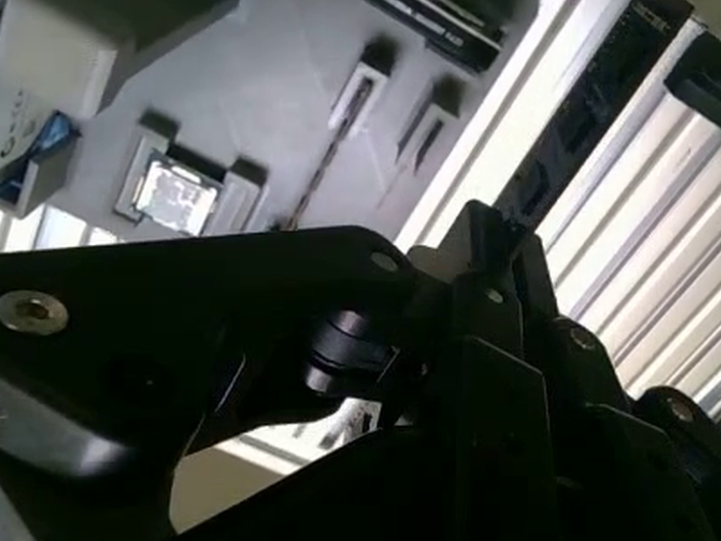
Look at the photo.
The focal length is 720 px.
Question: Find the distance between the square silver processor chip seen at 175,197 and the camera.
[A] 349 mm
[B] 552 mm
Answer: [A] 349 mm

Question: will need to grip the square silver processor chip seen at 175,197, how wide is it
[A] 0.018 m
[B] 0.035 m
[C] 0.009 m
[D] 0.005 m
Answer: [B] 0.035 m

